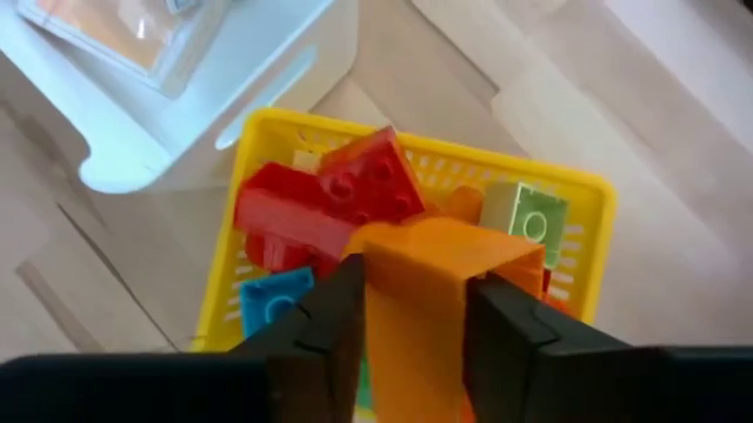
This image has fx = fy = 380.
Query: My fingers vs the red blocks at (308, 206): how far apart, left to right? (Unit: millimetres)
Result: Left 35 millimetres.
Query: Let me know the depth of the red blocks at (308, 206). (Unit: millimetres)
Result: Approximately 142 millimetres.
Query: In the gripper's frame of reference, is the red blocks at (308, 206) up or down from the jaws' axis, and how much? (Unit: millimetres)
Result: Up 7 millimetres.
